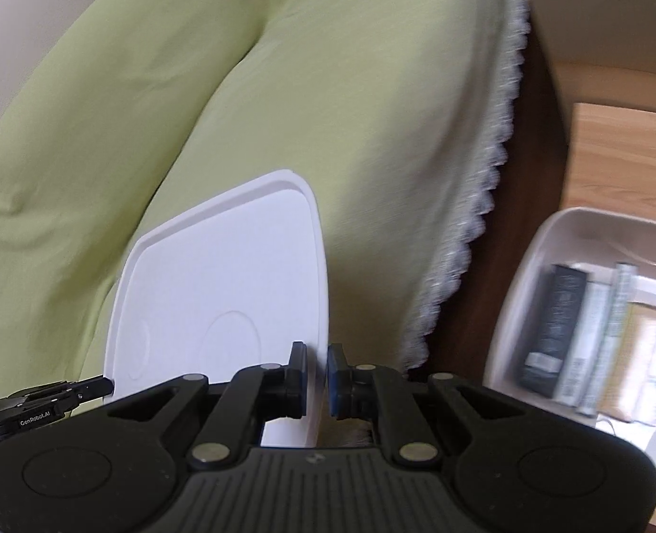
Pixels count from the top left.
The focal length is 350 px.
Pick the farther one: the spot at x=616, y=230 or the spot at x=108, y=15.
the spot at x=108, y=15
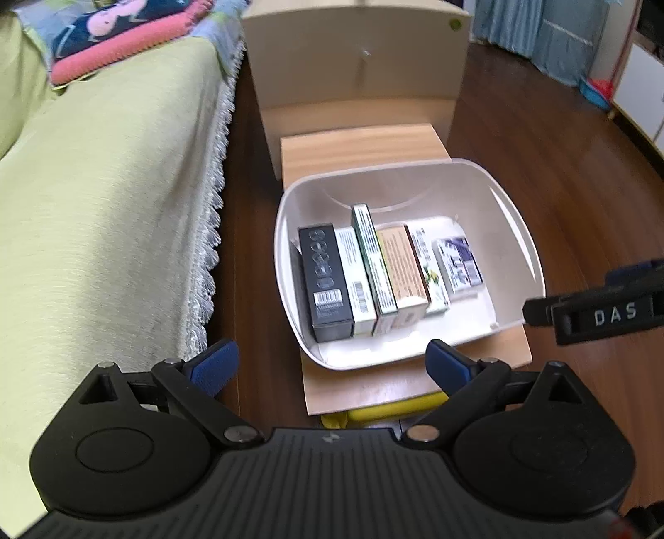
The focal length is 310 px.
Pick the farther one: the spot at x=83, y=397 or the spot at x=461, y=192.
the spot at x=461, y=192
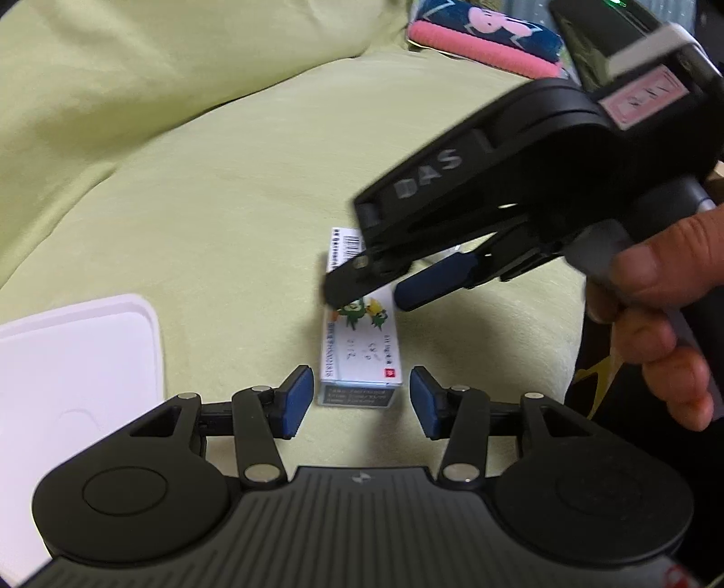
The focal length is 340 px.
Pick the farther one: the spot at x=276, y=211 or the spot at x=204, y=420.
the spot at x=276, y=211
